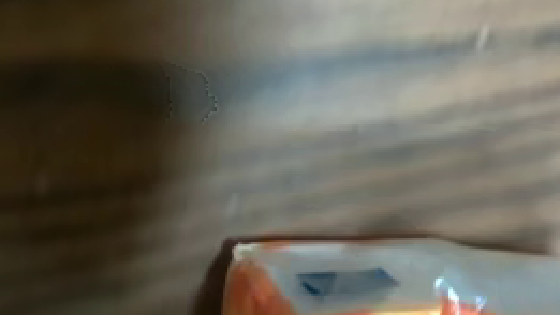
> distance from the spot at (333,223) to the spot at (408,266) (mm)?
Close to 12 mm.
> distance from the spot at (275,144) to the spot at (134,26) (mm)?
Close to 22 mm.
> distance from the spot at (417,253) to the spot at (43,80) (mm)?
Close to 53 mm.
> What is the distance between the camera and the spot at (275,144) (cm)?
Roughly 8.9 cm from the viewpoint.
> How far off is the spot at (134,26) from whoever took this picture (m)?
Maybe 0.081 m.
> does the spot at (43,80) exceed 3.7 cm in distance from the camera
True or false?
true
